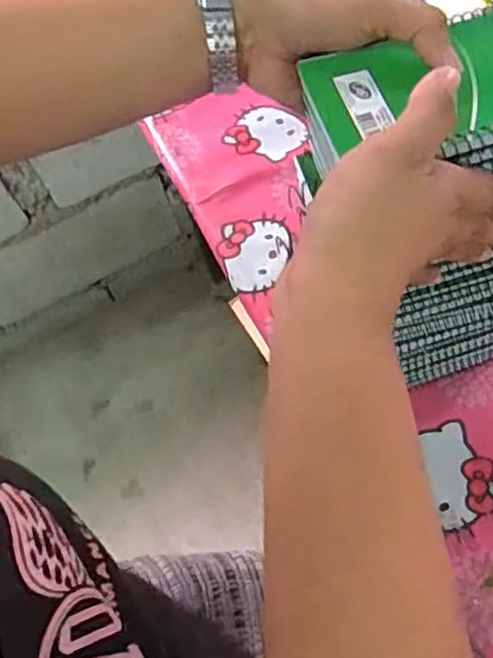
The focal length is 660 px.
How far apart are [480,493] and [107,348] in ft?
3.39

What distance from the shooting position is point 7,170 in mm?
1083

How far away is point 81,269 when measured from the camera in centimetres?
133.5

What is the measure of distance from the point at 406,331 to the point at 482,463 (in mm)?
140

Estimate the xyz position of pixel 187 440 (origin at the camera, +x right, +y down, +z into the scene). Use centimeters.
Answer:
(-10.8, 21.8, 131.9)

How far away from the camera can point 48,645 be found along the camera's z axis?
24.9 cm

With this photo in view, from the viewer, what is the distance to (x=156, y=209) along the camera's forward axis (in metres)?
1.28

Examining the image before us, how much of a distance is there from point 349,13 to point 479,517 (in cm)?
36.5

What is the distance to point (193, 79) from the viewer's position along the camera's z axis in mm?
352

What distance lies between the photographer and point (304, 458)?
0.773ft

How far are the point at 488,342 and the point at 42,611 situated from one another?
1.238 feet

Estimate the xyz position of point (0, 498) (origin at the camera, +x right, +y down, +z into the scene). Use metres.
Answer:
(-0.095, 0.066, 0.273)

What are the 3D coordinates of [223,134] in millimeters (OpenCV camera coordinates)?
(-21, -206, 696)

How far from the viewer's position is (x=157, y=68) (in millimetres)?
345

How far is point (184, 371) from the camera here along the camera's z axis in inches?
53.94

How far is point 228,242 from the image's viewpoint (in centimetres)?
63.5
